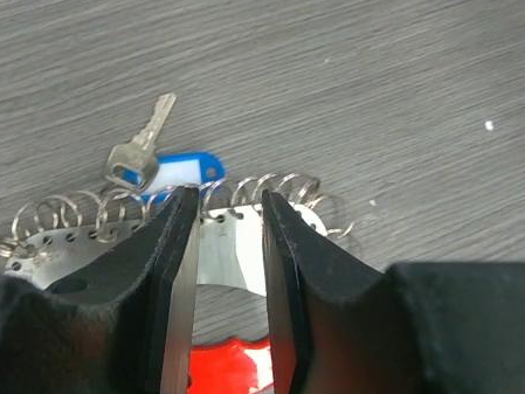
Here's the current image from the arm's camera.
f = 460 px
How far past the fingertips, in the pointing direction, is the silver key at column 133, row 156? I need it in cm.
5.8 centimetres.
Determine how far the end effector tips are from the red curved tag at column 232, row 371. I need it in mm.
101 millimetres.
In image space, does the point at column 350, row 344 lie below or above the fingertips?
Below.
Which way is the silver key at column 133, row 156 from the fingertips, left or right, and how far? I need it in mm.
47 millimetres to the left.
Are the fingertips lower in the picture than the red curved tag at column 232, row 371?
No.
